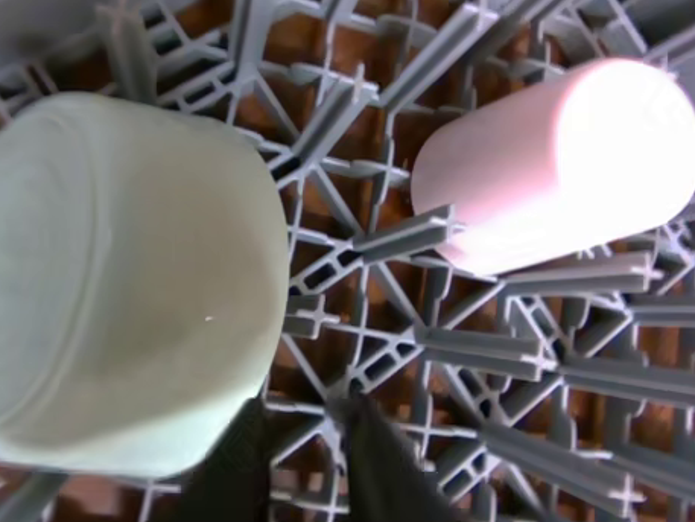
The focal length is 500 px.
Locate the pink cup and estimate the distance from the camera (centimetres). column 561, row 160, 16.2 cm
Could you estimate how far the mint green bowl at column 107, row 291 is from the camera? 11.0 cm
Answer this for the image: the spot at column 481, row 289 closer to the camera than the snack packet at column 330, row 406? No snack packet in this image
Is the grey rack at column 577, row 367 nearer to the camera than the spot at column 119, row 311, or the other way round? The spot at column 119, row 311
